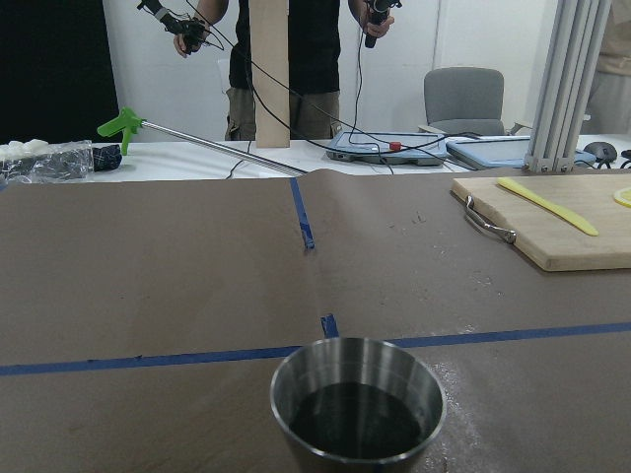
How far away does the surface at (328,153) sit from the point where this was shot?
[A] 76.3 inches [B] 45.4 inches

[B] 45.4 inches

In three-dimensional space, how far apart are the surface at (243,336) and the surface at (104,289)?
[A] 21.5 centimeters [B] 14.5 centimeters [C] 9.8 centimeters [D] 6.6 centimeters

[B] 14.5 centimeters

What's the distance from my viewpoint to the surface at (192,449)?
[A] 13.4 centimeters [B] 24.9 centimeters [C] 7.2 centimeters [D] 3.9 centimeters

[B] 24.9 centimeters

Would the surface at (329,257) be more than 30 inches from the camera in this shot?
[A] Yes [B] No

[B] No

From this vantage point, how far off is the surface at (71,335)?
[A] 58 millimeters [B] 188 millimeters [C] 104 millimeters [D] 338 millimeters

[D] 338 millimeters

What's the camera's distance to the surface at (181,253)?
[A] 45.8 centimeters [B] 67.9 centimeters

[A] 45.8 centimeters

